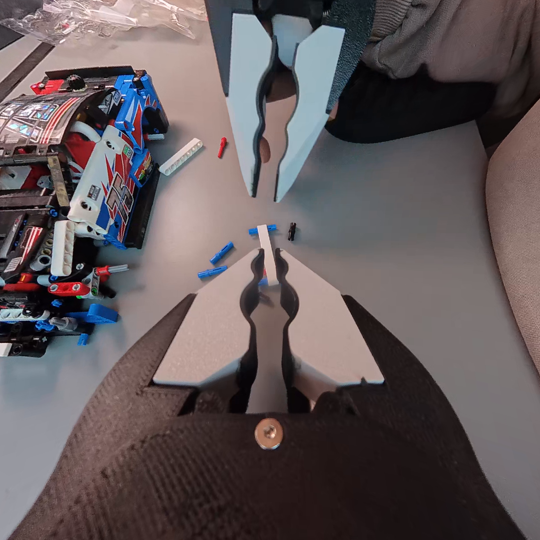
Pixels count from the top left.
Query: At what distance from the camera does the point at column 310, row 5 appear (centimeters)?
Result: 13.3 centimeters
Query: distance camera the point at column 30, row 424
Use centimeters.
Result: 15.0 centimeters
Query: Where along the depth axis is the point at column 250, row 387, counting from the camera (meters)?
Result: 0.150 meters
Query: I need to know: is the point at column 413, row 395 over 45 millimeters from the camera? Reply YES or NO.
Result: YES
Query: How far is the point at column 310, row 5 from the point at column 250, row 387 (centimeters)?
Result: 22.6 centimeters
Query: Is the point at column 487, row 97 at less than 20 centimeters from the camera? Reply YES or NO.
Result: NO
